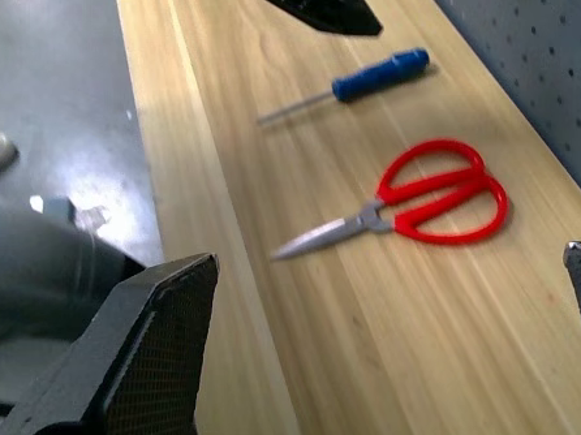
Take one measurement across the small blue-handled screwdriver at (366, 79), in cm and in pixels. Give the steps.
True size ≈ 15.2 cm
Opposite edges: (258, 121), (427, 57)
Size in the image = √((427 - 258)² + (121 - 57)²) = 181 px
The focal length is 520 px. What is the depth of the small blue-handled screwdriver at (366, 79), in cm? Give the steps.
Depth = focal length · true size / size in the image = 520 · 15.2 / 181 = 43.7 cm
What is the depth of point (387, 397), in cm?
28.6
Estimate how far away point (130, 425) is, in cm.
6.4
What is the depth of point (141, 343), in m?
0.068
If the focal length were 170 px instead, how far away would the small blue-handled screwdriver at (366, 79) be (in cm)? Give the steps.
Depth = focal length · true size / size in the image = 170 · 15.2 / 181 = 14.3 cm
